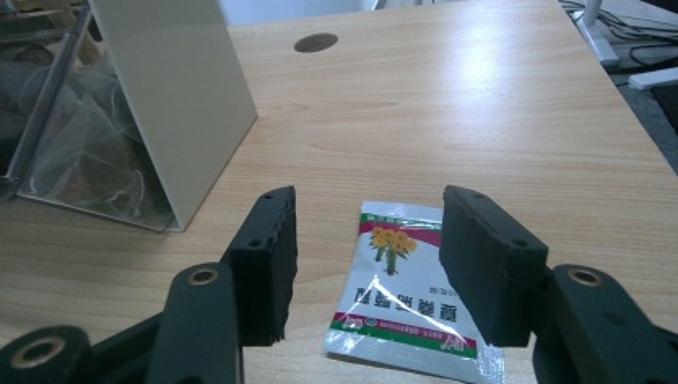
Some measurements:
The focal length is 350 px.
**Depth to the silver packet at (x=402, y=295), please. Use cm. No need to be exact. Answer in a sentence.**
Relative to the camera, the silver packet at (x=402, y=295) sits at a depth of 16 cm.

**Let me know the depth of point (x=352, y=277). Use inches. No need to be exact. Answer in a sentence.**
The camera sees point (x=352, y=277) at a depth of 7 in.

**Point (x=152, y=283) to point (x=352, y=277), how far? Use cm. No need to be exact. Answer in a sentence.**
In the real scene, point (x=152, y=283) and point (x=352, y=277) are separated by 11 cm, point to point.

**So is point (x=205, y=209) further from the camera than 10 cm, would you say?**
Yep

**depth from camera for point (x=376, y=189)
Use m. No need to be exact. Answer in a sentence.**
The camera sees point (x=376, y=189) at a depth of 0.21 m.

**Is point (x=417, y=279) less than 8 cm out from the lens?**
Nope

